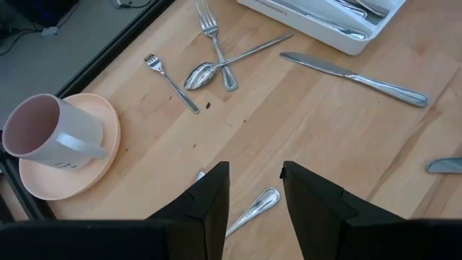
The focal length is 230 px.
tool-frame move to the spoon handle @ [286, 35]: 7.9cm to the right, 7.4cm up and 33.2cm forward
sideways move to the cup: 24.9cm to the left
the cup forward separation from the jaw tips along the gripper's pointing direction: 18.8cm
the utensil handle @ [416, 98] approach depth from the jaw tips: 21.4cm
